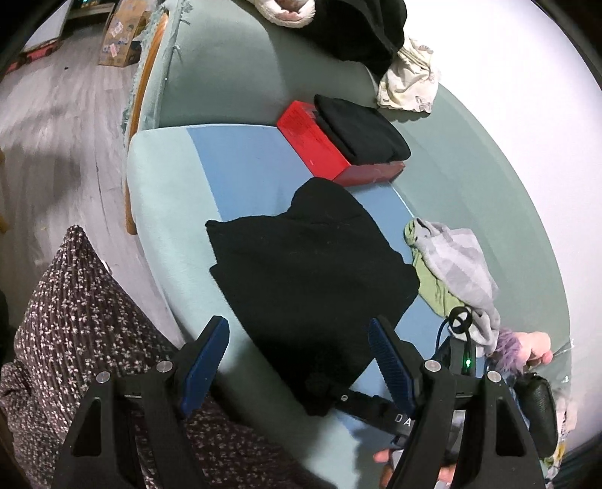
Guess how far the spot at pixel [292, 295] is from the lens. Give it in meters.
0.249 meters.

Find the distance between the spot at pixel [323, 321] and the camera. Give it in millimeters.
250 millimeters.

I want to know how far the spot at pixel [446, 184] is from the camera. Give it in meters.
0.575 meters.

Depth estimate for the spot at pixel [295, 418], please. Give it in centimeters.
20.3 centimeters.

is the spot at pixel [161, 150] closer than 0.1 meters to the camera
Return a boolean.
False

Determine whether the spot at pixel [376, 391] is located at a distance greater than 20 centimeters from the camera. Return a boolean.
True

